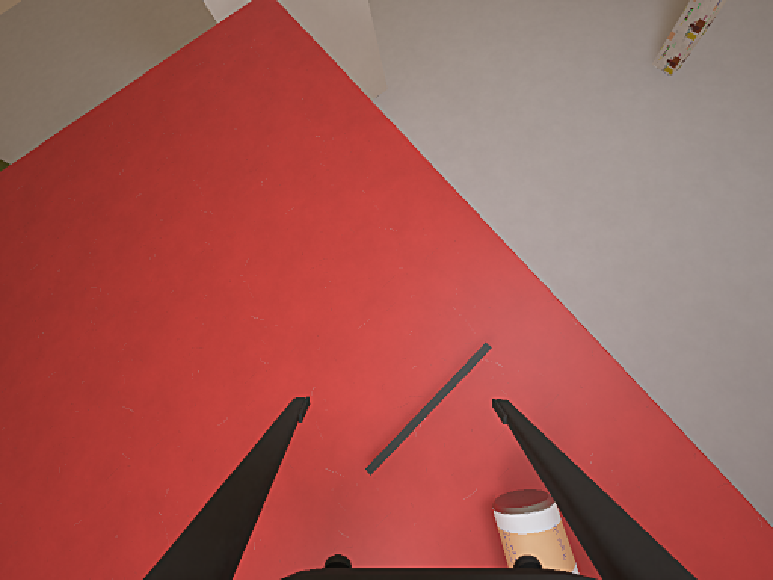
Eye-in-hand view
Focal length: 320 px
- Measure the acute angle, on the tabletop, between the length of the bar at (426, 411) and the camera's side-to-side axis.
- approximately 44°
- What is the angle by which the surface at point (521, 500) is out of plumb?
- approximately 1°
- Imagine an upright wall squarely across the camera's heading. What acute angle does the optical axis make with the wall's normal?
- approximately 69°
